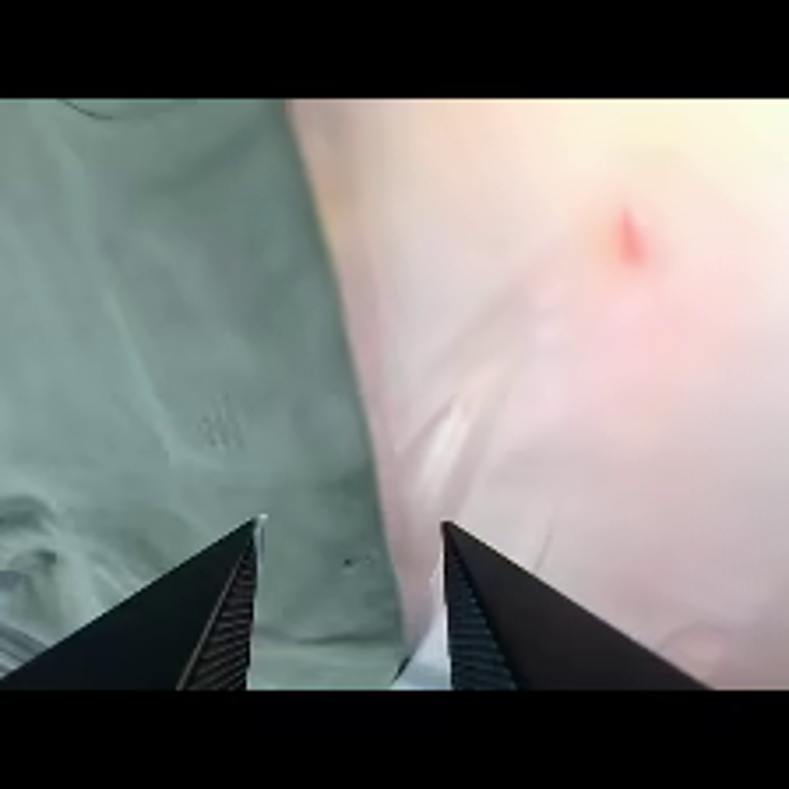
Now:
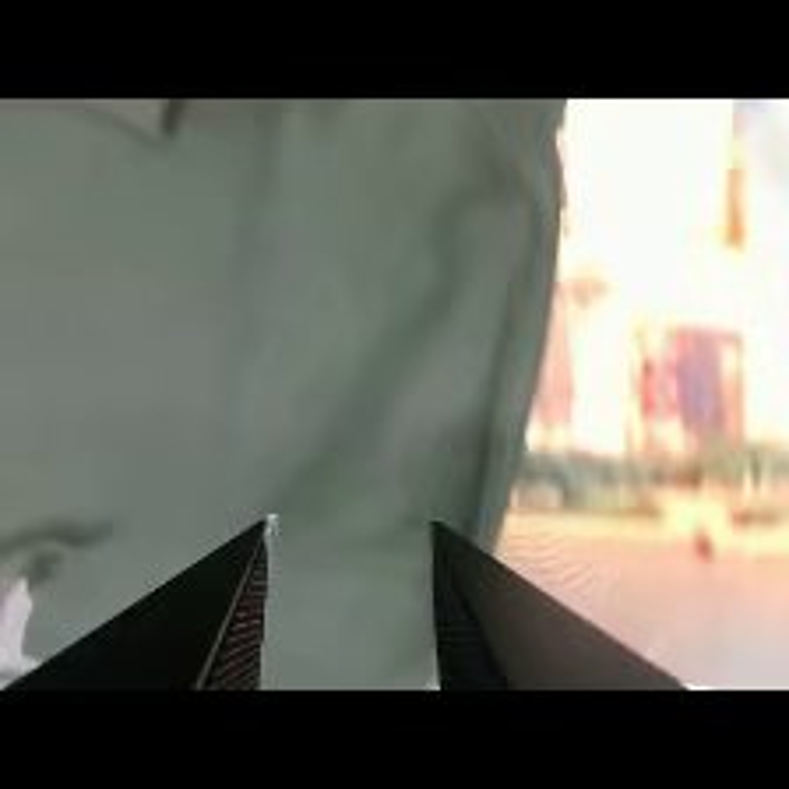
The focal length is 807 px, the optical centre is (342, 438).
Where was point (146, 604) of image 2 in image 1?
on the gripper
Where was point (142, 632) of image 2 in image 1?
on the gripper
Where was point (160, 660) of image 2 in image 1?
on the gripper
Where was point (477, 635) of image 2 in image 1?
on the gripper
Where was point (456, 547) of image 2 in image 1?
on the gripper
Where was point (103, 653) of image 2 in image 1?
on the gripper
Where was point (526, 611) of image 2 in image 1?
on the gripper
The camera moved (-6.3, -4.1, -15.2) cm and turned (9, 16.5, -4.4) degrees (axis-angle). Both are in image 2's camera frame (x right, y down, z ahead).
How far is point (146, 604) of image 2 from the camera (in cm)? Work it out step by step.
Same point in image 1: it moves with the camera, so can't triangulate
Depth ≈ 14.7 cm
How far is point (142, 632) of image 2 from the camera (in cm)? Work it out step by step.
Same point in image 1: it moves with the camera, so can't triangulate
Depth ≈ 13.5 cm
